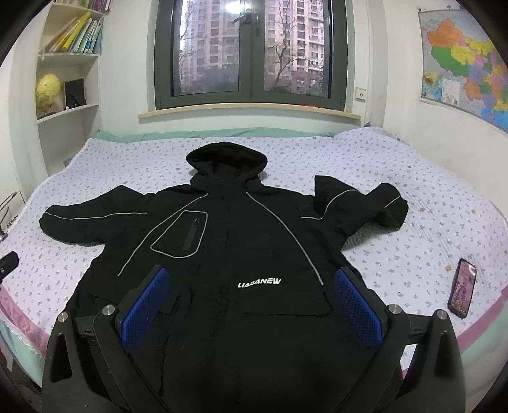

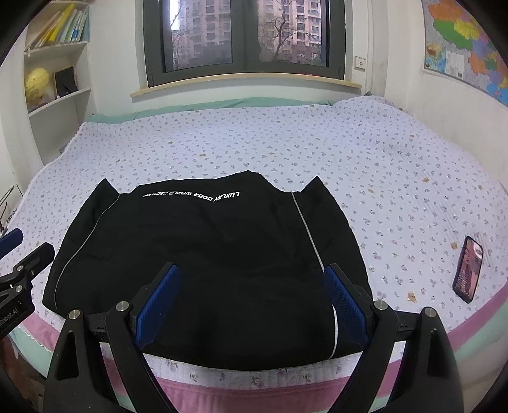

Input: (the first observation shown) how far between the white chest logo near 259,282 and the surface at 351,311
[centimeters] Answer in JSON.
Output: {"estimate_cm": 24.1}
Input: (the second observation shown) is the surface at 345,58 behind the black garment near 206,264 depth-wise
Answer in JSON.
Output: {"estimate": true}
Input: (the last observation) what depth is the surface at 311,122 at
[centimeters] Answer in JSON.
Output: {"estimate_cm": 77.7}
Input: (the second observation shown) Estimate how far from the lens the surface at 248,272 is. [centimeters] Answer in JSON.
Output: {"estimate_cm": 22.6}
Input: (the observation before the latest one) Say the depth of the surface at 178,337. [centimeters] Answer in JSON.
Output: {"estimate_cm": 22.1}
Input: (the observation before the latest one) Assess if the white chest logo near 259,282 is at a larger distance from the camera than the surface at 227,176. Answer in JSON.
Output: {"estimate": false}
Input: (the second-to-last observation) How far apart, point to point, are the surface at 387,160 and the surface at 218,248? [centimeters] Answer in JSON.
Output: {"estimate_cm": 74.6}
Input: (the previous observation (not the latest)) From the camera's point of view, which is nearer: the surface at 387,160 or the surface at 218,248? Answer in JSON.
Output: {"estimate": "surface at 218,248"}
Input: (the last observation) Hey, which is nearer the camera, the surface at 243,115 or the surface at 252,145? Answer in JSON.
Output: {"estimate": "surface at 252,145"}
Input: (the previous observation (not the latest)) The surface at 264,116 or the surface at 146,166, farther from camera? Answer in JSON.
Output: {"estimate": "surface at 264,116"}
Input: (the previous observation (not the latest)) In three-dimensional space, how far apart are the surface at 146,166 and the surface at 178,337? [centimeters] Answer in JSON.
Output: {"estimate_cm": 72.2}
